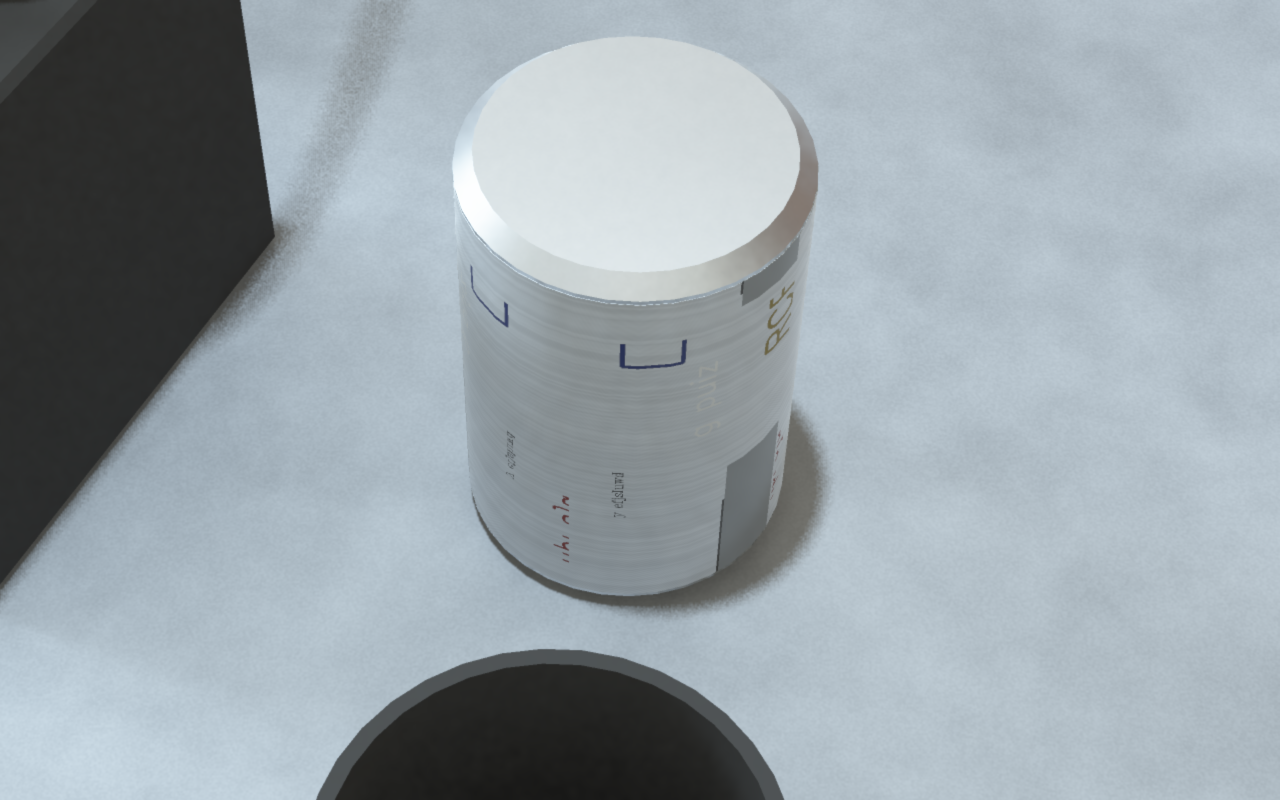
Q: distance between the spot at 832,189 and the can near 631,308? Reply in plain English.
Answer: A straight line from the spot at 832,189 to the can near 631,308 would be 7.0 inches long.
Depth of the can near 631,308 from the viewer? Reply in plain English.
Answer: Relative to the camera, the can near 631,308 sits at a depth of 17.6 inches.
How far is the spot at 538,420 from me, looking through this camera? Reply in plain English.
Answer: Seen from the camera, the spot at 538,420 lies at a depth of 19.0 inches.
